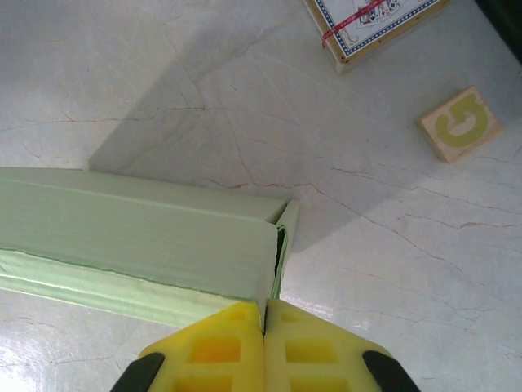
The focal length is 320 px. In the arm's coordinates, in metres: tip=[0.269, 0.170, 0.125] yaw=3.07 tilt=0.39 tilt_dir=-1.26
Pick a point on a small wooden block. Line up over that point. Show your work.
Small wooden block: at (462, 124)
Spot straight below the gripper: (288, 234)
Gap right in the image: about 0.093 m
Gap up in the image: about 0.064 m
Image right, in the arm's axes = (cos(yaw), sin(yaw)) = (cos(3.07), sin(3.07)) = (-0.997, 0.072)
Image up, in the arm's axes = (-sin(yaw), cos(yaw)) = (-0.072, -0.997)
Move = gap right * image right + gap up * image up = 0.093 * (-0.997, 0.072) + 0.064 * (-0.072, -0.997) = (-0.097, -0.057) m
New position = tip + move = (0.269, 0.170) + (-0.097, -0.057) = (0.172, 0.113) m
Length of the move = sqrt((-0.097)^2 + (-0.057)^2) = 0.113 m
Lined up before the move (within 0.02 m)? 0.113 >= 0.02, so no
